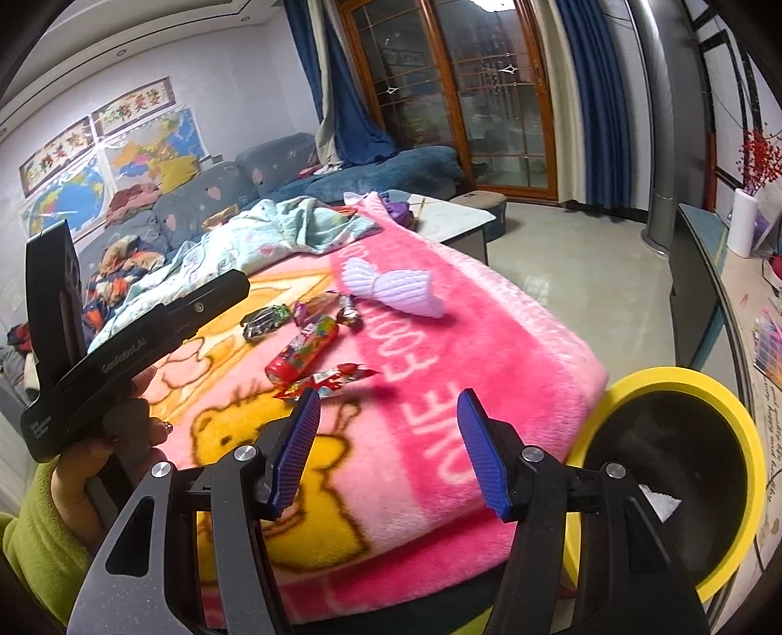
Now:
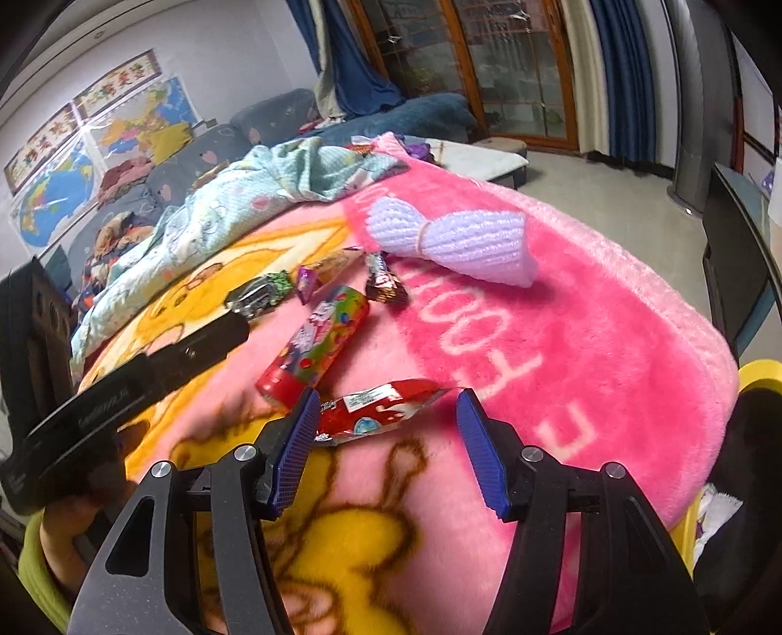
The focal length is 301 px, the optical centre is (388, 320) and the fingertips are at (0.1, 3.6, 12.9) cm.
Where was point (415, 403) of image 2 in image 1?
[347, 376]
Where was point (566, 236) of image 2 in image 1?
[479, 283]
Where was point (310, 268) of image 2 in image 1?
[303, 303]
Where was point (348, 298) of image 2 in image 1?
[325, 321]
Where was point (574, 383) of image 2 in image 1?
[454, 371]
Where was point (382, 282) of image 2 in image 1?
[348, 313]
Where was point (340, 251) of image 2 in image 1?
[324, 293]
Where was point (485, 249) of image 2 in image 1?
[406, 293]
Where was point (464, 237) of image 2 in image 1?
[394, 286]
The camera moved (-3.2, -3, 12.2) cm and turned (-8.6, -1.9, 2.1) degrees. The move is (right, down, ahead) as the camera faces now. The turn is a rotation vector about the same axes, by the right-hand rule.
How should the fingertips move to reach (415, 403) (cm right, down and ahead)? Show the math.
Match in image 1: (347, 376)
Lens distortion: small
With the camera's turn undone = (347, 376) rotated by (8.6, 1.9, -2.1) degrees = (359, 331)
Disparity in y = 331 − 403 = -72 px
Pixels from centre = 331 − 320 = 11 px
Depth = (focal length × move down − pixels from centre × move ahead) / disparity = (301 × (-3) − 11 × 12.2) / (-72) = (-903 − 134.2) / (-72) = -1037.2 / (-72) = 14.4 cm
Right of the camera = (x − centre x) × depth / focal length = (415 − 388) × 14.4 / 301 = 1.3 cm
Down from the camera = (y − centre y) × depth / focal length = (403 − 320) × 14.4 / 301 = 4.0 cm
From the fingertips = (right, down, depth) − fingertips = (1.3, 4.0, 14.4) − (0.1, 3.6, 12.9) = (1.2, 0.4, 1.5) cm
Would closing now pinch that exact spot? maybe
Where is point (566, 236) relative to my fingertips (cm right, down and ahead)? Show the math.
Match in image 1: (479, 283)
Lens distortion: too large to triangulate
Estimated depth ≈ 21.5 cm
Right of the camera ≈ 15.1 cm
Down from the camera ≈ -7.2 cm
From the fingertips = (right, down, depth) − fingertips = (15.1, -7.2, 21.5) − (0.1, 3.6, 12.9) = (15.0, -10.8, 8.6) cm
Would closing now pinch that exact spot? no
